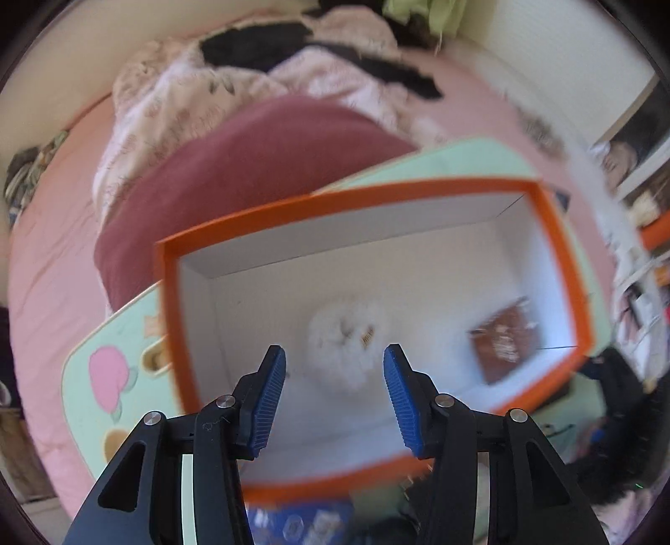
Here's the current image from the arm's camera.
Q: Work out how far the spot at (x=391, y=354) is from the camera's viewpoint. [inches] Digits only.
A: 4.0
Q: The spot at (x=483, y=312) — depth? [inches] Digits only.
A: 6.6
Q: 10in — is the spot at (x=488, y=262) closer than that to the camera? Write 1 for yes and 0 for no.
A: 1
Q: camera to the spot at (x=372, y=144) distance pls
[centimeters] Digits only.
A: 21.5
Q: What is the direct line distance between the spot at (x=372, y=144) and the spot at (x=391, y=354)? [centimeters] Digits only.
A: 19.6
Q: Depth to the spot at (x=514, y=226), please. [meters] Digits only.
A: 0.165
